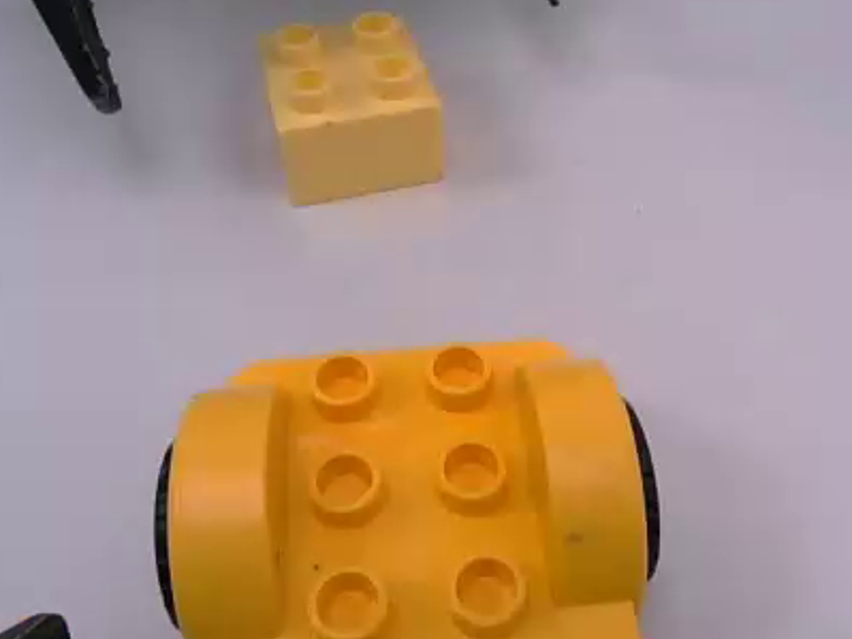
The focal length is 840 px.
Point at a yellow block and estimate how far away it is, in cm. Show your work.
Position in the image: (355, 101)
Edges: (274, 119), (434, 89)
Apparent size = √((434 − 274)² + (119 − 89)²) = 163 px
Physical size ≈ 3.3 cm
Distance = focal length × physical size ÷ apparent size = 840 × 3.3 ÷ 163 = 17.0 cm
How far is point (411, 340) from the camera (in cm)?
15.8
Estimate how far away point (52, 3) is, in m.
0.152
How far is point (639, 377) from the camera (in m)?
0.153
